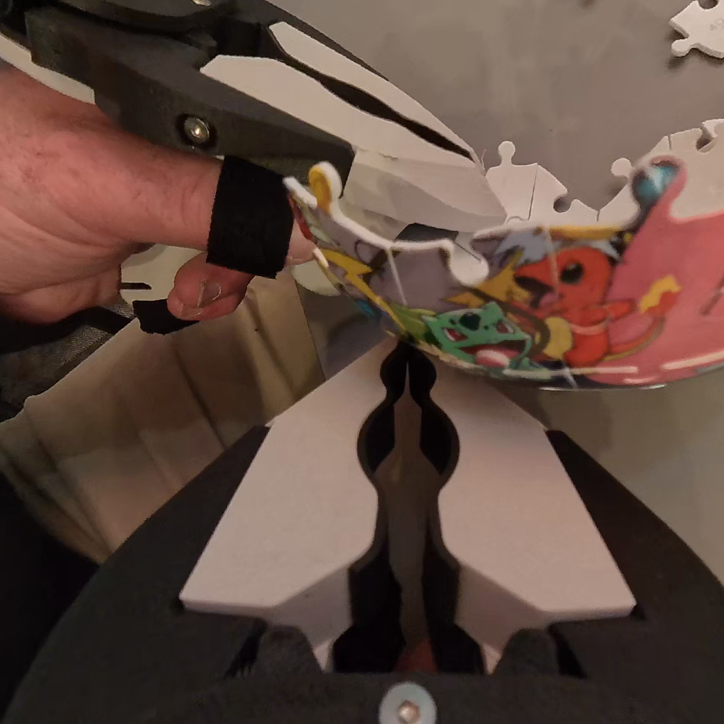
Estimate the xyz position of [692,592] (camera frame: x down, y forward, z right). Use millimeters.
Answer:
(32, 60, 46)

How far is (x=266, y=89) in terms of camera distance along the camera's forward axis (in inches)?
5.06

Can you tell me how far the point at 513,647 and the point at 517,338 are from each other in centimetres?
4.3

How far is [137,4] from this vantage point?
0.122 meters

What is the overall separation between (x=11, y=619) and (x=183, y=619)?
0.154 m

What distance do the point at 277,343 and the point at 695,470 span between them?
8.13 inches

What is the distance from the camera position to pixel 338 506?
78 millimetres

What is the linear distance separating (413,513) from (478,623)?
8.3 cm

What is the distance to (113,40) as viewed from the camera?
11.8 centimetres

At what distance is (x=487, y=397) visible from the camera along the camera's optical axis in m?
0.102

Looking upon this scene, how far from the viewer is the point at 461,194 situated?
0.471 ft

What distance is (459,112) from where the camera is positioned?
0.193m

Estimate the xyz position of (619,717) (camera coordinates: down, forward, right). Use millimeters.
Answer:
(37, 45, 27)

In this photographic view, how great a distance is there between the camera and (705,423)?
0.117m

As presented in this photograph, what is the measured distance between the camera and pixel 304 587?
0.214ft

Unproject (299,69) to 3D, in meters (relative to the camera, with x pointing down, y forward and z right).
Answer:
(-0.086, 0.151, -0.017)
